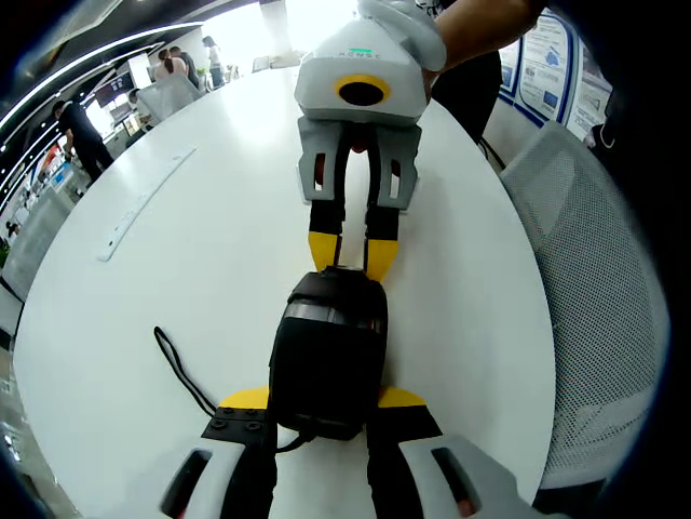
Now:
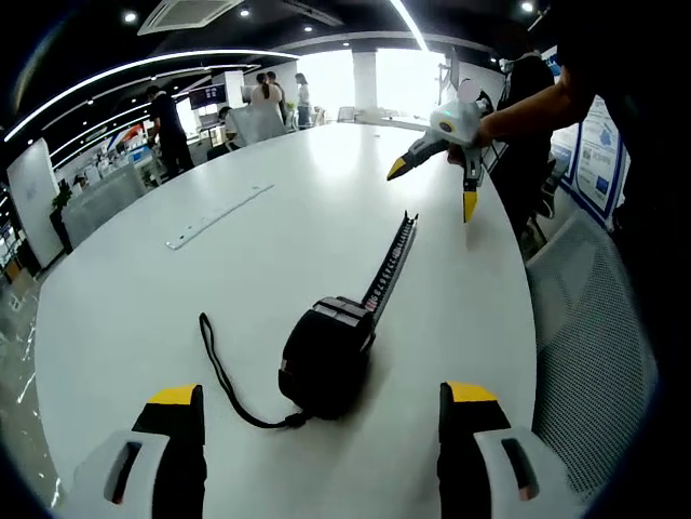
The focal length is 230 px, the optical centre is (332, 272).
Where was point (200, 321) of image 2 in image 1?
[156, 337]
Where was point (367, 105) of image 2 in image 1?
[282, 51]
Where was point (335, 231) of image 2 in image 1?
[277, 178]
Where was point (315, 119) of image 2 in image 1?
[229, 77]
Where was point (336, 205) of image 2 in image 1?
[271, 150]
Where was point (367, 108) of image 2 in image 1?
[282, 54]
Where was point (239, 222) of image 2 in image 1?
[166, 201]
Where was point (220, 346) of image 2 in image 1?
[187, 362]
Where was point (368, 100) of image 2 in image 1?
[282, 45]
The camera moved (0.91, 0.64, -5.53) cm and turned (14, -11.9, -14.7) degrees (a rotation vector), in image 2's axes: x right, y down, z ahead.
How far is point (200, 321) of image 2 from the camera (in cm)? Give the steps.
Match in image 1: (156, 337)
Lens distortion: too large to triangulate
Depth by eye ≈ 23.5 cm
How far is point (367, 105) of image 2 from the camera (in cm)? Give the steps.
Match in image 1: (282, 51)
Lens distortion: too large to triangulate
Depth by eye ≈ 382.6 cm
